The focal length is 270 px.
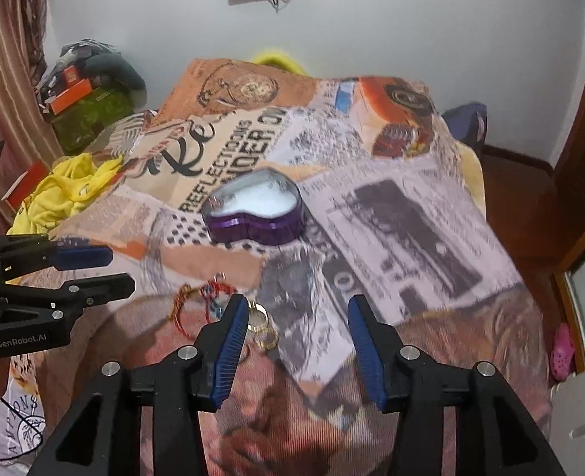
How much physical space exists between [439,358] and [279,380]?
0.375 feet

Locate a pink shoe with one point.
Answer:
(562, 353)

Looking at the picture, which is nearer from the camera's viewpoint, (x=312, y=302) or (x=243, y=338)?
(x=243, y=338)

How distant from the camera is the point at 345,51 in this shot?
1.150 meters

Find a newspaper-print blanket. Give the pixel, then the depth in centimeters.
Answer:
(411, 232), 24.5 centimeters

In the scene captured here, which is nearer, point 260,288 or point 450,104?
point 260,288

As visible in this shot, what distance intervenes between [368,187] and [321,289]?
5.96 inches

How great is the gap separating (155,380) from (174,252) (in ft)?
0.675

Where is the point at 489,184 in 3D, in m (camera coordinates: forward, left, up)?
(1.240, -1.172, 0.318)

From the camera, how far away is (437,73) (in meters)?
1.117

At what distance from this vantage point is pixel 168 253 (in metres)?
0.251

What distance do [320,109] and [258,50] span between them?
0.984m

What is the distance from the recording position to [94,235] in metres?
0.236

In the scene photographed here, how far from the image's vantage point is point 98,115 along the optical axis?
3.879 feet

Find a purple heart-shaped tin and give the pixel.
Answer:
(256, 230)

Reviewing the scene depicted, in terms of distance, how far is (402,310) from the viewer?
18.4cm

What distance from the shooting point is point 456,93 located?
3.858 ft

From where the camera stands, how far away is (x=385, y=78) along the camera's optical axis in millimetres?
678

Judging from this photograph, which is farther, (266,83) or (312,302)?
(266,83)

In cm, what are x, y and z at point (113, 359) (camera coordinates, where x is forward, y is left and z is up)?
(15.8, 14.1, -9.5)
